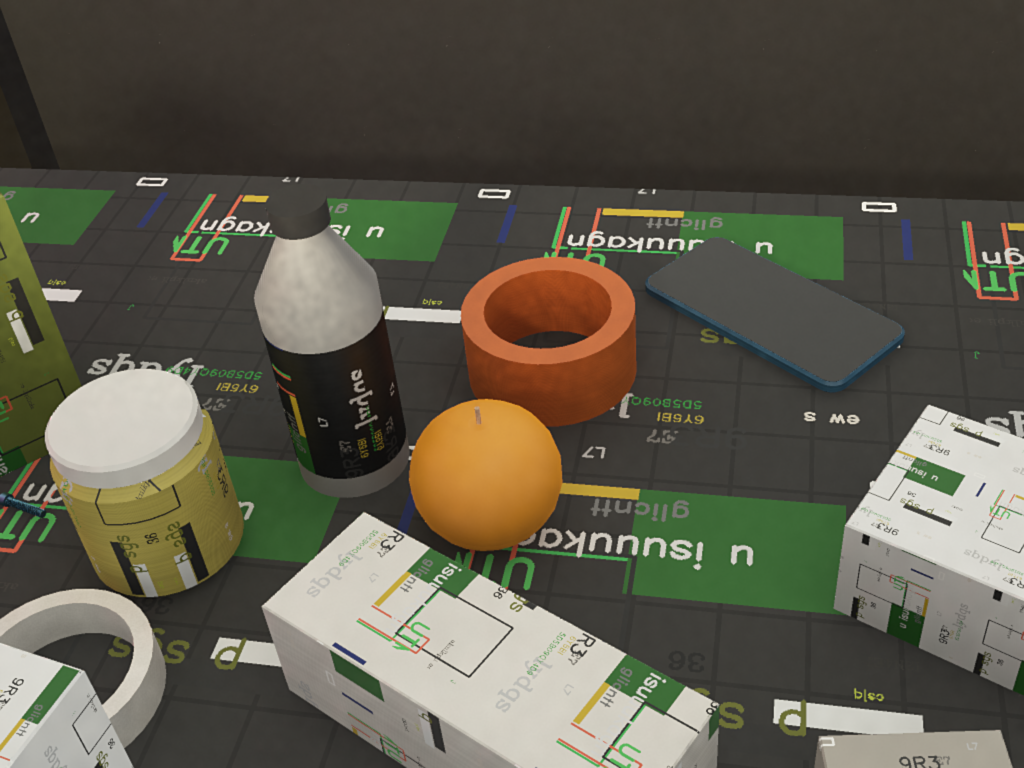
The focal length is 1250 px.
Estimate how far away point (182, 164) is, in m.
1.32
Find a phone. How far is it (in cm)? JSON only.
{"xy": [776, 313], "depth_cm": 77.8}
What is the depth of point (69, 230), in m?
0.94
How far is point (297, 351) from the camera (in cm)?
63.1
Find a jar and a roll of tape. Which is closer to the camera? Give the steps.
Jar: pixel (144, 482), depth ≈ 60.3 cm
Roll of tape: pixel (546, 307), depth ≈ 78.4 cm
Comparison: 60.3 < 78.4
Closer to the camera: jar
